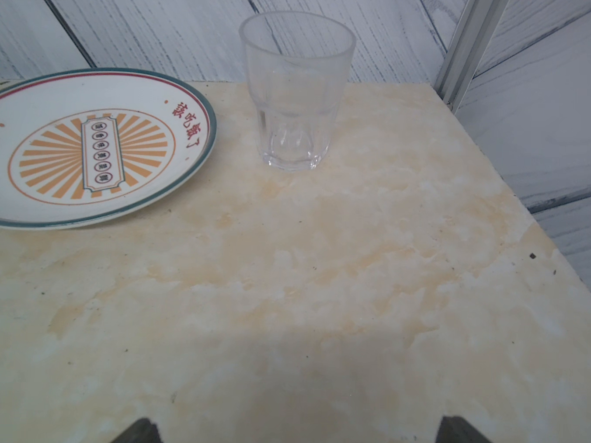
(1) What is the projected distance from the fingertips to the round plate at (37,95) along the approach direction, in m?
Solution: Looks like 0.213 metres.
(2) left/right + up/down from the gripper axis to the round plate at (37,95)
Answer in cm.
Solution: You'd move 22.6 centimetres to the left and 8.6 centimetres up.
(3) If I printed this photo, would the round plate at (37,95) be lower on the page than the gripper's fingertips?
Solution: No.
